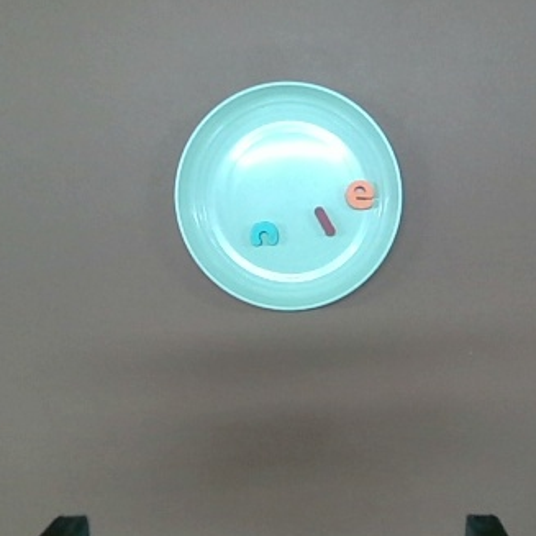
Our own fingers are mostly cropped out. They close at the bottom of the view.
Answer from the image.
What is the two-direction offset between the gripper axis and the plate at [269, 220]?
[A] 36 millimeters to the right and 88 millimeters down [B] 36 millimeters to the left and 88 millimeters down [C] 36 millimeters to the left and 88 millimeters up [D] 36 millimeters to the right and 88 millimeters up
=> C
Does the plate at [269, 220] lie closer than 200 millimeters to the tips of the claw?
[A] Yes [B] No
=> B
